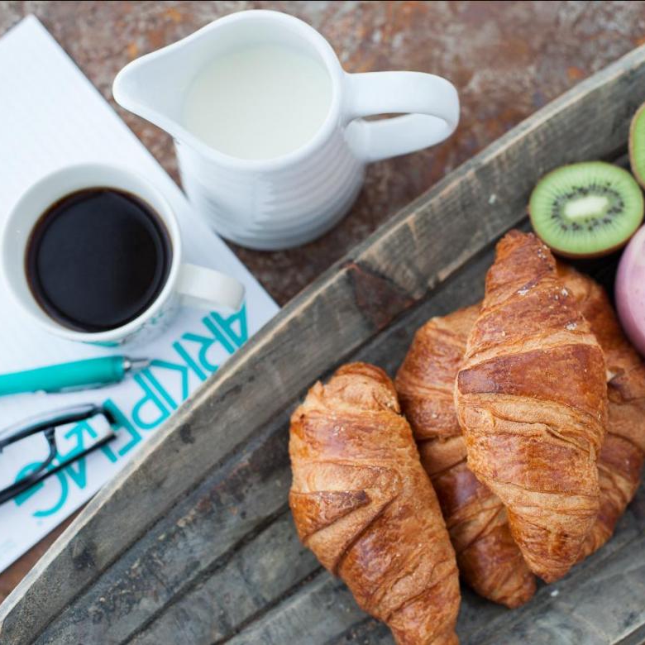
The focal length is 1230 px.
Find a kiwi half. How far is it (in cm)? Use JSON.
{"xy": [586, 209], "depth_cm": 54.5}
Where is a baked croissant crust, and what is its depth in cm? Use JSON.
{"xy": [534, 406], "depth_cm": 46.9}
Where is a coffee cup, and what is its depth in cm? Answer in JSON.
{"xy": [104, 258], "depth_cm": 56.0}
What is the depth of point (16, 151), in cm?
59.8
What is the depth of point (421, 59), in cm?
61.3
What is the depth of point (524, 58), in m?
0.611
